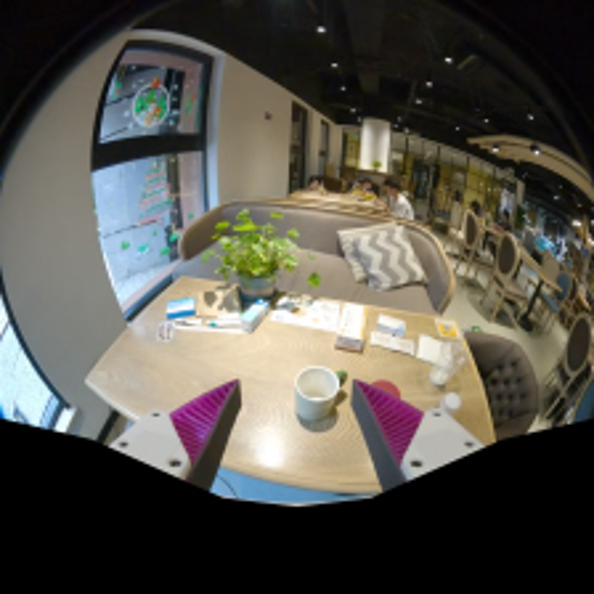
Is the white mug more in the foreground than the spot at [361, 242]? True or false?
True.
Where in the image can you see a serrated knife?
The camera can't see the serrated knife from here.
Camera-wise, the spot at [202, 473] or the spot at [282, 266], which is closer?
The spot at [202, 473].
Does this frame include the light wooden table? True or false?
True.
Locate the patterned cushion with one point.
[385, 255]
